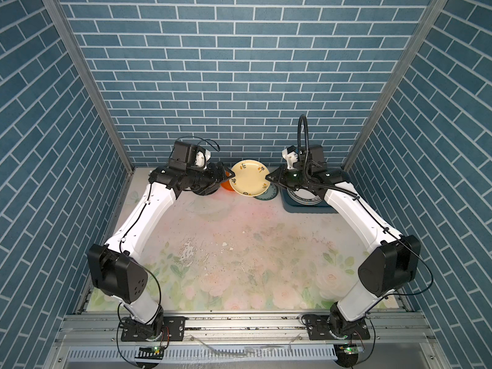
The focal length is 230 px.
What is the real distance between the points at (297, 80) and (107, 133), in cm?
89.1
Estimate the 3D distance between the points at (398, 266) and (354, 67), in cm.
76.1
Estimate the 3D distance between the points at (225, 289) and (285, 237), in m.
0.337
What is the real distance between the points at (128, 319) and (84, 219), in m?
0.412
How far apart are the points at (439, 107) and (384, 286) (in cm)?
63.0
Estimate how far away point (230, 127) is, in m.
1.093
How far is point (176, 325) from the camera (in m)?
0.752
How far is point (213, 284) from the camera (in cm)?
85.1
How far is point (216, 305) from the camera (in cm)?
80.5
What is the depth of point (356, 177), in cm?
120.1
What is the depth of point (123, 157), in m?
1.210
